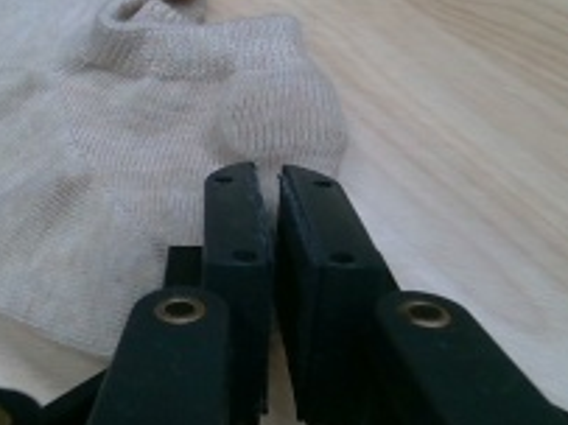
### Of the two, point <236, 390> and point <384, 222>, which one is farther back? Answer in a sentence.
Of the two, point <236, 390> and point <384, 222>, the farther is point <384, 222>.

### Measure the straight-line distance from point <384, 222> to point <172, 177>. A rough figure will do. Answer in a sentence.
The real-world distance between point <384, 222> and point <172, 177> is approximately 44 mm.

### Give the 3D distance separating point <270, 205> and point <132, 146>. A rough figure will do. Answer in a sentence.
Measured point to point, point <270, 205> and point <132, 146> are 25 mm apart.

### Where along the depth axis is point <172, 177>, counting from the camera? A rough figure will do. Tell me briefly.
Judging by eye, point <172, 177> is 99 mm from the camera.

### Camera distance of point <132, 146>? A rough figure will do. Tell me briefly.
The distance between the lens and point <132, 146> is 101 mm.

